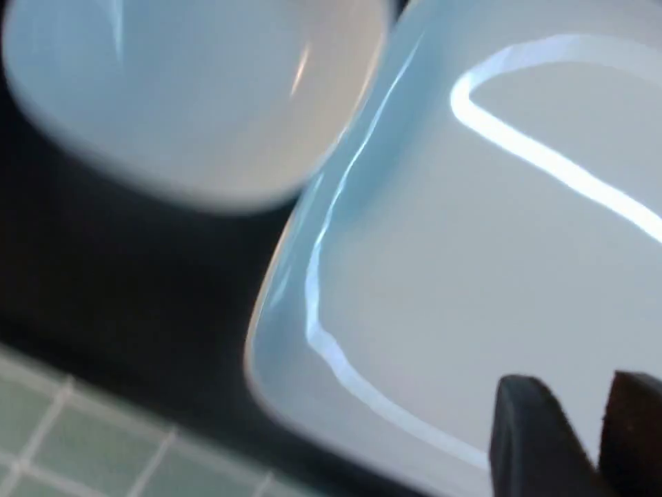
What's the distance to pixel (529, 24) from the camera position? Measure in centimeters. 25.2 centimeters.
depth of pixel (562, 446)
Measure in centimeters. 8.6 centimeters.
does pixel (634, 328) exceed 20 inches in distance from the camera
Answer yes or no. No.
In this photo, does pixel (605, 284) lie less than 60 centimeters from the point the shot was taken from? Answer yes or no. Yes.
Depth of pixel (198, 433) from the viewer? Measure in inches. 10.6 inches.
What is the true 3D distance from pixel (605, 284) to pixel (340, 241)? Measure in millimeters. 120 millimeters.
